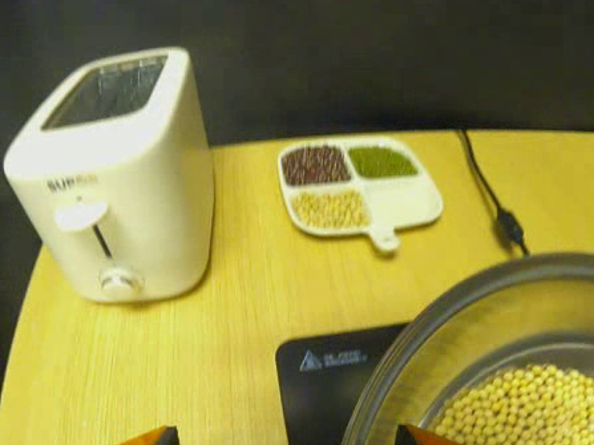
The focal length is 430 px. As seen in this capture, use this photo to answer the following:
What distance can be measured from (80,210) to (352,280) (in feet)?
0.725

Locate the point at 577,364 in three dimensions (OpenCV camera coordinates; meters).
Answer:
(0.177, 0.096, 0.210)

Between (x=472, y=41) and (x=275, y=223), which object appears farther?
(x=472, y=41)

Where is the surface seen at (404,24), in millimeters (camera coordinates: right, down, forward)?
(134, -283, 468)

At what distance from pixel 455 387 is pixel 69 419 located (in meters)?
0.259

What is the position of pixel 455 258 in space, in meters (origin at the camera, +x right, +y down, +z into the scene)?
(0.145, 0.035, 0.370)

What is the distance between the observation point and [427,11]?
0.453 m

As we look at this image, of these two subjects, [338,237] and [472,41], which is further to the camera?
[472,41]

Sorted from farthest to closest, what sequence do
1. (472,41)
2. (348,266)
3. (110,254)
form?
(472,41), (348,266), (110,254)

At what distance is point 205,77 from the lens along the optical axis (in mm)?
503

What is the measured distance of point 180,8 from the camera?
1.423ft

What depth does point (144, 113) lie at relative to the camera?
0.855ft

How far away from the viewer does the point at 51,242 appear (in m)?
0.262

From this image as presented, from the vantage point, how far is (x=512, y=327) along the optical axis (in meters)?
0.206

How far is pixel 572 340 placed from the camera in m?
0.212

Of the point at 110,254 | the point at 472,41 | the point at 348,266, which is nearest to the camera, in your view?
the point at 110,254

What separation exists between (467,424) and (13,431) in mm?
310

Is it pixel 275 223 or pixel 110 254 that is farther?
pixel 275 223

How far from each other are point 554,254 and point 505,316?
0.157 feet

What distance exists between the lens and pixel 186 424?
24.7 cm

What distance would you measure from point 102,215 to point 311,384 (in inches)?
6.85

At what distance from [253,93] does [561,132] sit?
49.6 cm

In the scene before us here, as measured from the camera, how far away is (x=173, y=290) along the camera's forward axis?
31.9 cm
